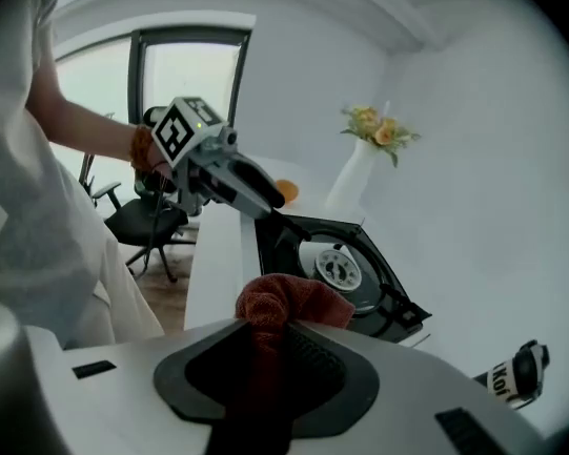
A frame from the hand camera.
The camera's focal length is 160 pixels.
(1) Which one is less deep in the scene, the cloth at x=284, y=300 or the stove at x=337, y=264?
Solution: cloth
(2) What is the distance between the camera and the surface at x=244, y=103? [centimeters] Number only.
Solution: 98.8
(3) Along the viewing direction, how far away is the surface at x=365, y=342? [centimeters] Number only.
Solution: 6.4
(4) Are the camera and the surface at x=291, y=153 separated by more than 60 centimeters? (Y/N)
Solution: Y
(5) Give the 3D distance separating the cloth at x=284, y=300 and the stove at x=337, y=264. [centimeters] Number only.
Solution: 13.6
